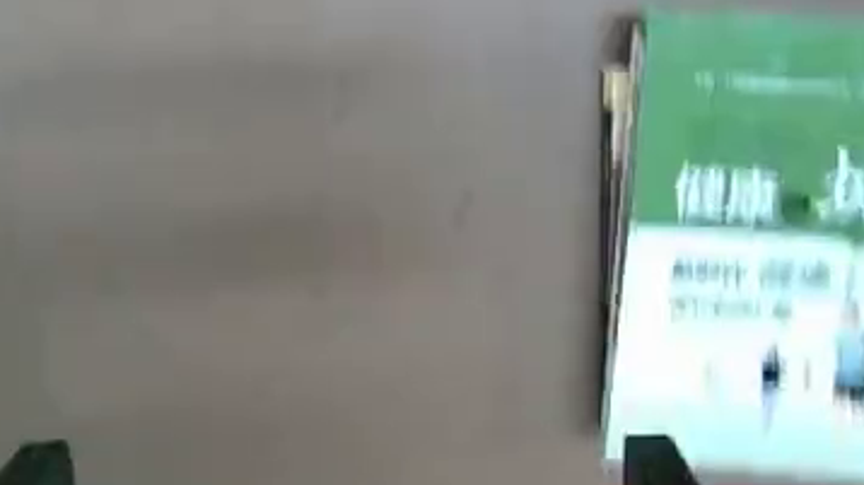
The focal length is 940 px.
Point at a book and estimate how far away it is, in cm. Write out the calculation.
Location: (787, 153)
Edges: (755, 475), (801, 18)
Apparent size = sqrt((801 - 755)^2 + (475 - 18)^2) = 459 px
Physical size: about 24.0 cm
Distance from the camera = focal length * physical size / apparent size = 940 * 24.0 / 459 = 49.2 cm
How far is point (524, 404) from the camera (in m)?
0.533
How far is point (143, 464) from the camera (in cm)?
54.5
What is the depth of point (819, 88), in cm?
46.8
